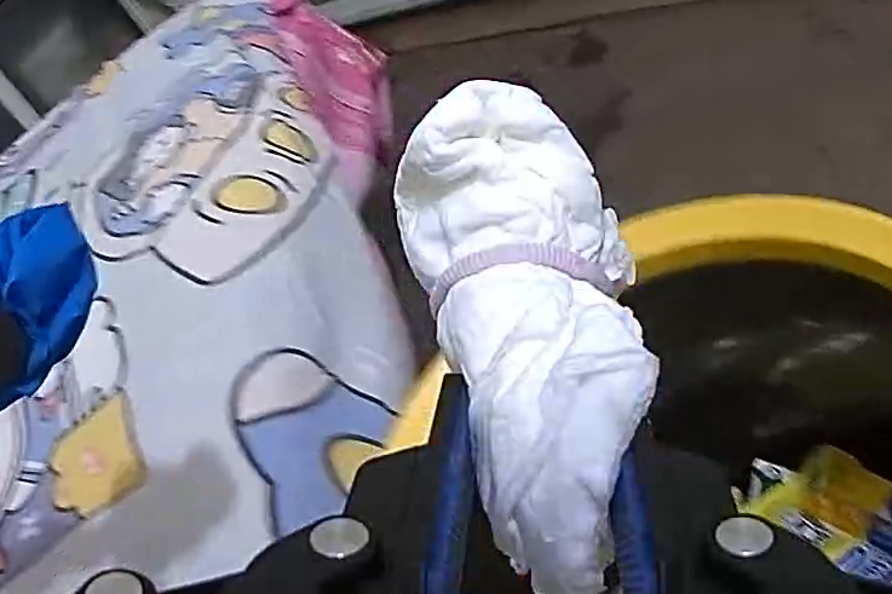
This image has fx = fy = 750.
[request] Width across the wadded white cloth seen at <493, 180>, please.
[reply] Around 1.1 in.
[request] Could you estimate how far the wadded white cloth seen at <493, 180> is from the camera?
[reply] Around 5.2 in.
